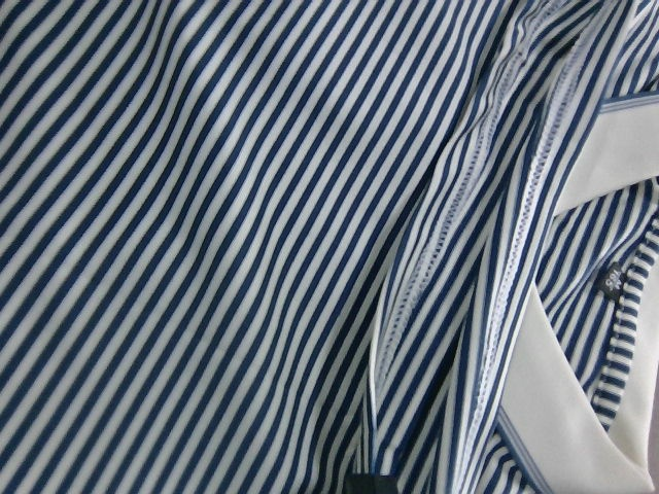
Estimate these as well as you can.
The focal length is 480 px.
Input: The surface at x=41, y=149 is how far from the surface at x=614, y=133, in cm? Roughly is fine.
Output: It comes to 23 cm.
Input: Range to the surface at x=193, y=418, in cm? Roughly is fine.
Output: 16 cm or so.
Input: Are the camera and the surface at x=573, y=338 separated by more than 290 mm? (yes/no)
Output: No
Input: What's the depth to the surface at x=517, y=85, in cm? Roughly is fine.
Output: Approximately 21 cm.
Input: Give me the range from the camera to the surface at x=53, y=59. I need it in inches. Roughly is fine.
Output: About 6 in from the camera.
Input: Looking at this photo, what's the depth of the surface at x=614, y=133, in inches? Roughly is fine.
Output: Approximately 9 in.
